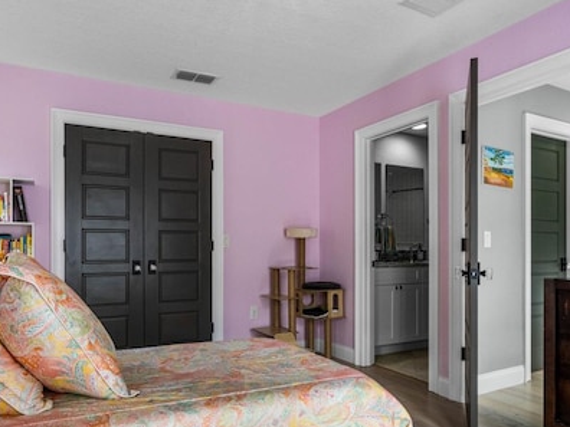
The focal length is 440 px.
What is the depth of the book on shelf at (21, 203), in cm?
331.2
